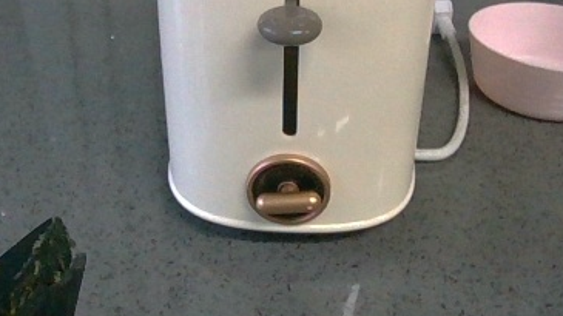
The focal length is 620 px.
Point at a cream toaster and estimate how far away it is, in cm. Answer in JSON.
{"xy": [295, 2], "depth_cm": 24.4}
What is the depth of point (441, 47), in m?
0.51
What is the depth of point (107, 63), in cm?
49.0
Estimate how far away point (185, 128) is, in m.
0.28
